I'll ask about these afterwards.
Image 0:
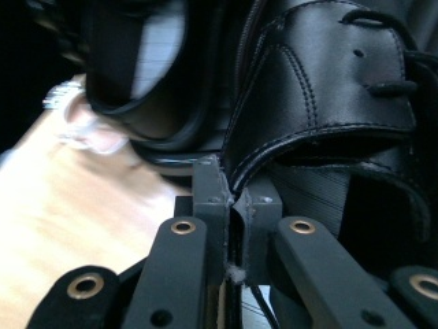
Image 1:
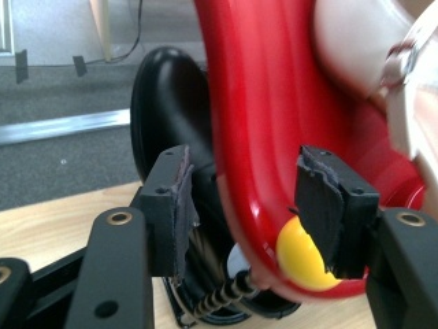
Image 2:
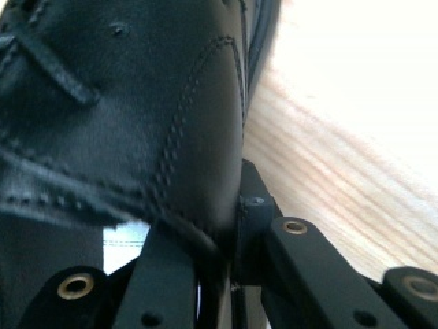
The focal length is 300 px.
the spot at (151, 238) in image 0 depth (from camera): 34.1 cm
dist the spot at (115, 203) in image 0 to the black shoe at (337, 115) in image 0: 34.0 cm
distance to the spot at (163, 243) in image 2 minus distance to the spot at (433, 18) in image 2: -4.8 cm
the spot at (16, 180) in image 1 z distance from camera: 107.8 cm
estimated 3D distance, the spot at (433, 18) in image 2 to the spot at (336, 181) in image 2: 6.9 cm
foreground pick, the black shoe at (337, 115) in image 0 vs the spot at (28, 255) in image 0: The black shoe at (337, 115) in image 0
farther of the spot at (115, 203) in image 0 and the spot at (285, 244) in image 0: The spot at (115, 203) in image 0
